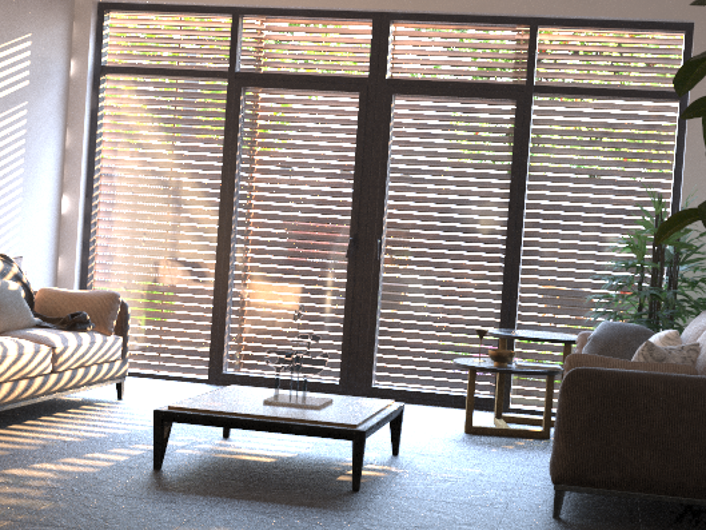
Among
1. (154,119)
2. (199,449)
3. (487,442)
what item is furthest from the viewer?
(154,119)

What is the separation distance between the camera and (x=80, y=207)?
9.32 metres

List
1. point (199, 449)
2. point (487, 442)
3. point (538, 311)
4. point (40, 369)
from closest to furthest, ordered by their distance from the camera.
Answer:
point (199, 449) < point (40, 369) < point (487, 442) < point (538, 311)

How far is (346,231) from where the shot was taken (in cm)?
903

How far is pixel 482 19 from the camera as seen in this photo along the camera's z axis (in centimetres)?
873

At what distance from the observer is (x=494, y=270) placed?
879 centimetres

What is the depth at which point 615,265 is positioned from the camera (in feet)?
24.6

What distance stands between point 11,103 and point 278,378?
11.5 ft

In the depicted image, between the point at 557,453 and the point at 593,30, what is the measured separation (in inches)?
171

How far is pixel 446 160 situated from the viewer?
886 cm

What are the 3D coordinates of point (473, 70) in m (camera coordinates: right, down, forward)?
(0.90, -1.45, 8.82)

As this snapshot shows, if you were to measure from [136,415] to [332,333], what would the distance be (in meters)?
2.10

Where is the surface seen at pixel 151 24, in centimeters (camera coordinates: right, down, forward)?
(-158, -188, 935)

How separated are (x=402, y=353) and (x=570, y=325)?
1279 millimetres

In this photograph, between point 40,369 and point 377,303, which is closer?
point 40,369

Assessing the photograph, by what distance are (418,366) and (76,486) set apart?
4.04m

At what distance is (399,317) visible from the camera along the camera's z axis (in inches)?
352

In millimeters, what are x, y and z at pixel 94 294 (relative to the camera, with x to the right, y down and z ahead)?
(-1708, 195, 7861)

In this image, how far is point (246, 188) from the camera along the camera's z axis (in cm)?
919

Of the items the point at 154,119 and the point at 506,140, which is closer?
the point at 506,140

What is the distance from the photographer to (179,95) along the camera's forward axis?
9.31 m

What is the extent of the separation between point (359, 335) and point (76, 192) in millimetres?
2489
